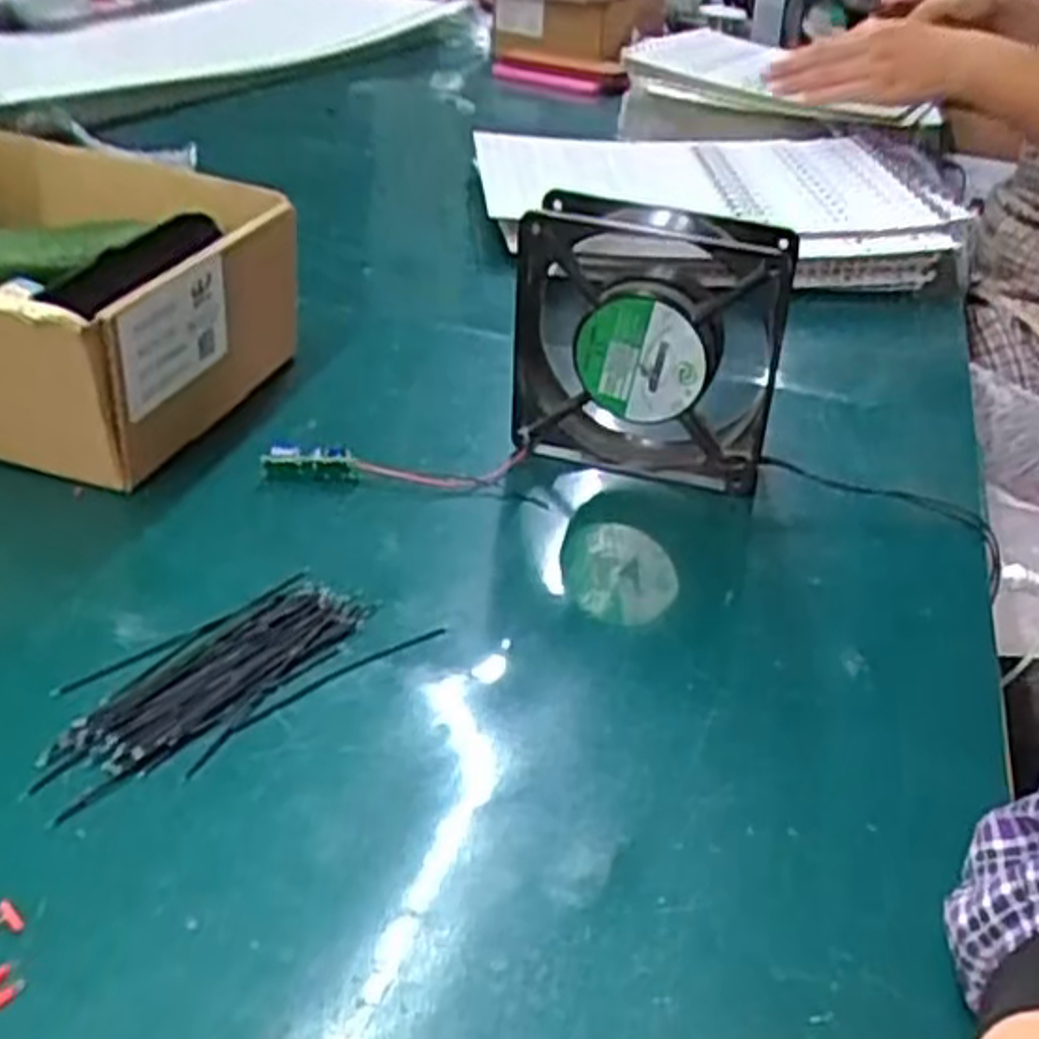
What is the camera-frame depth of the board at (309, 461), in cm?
50.4
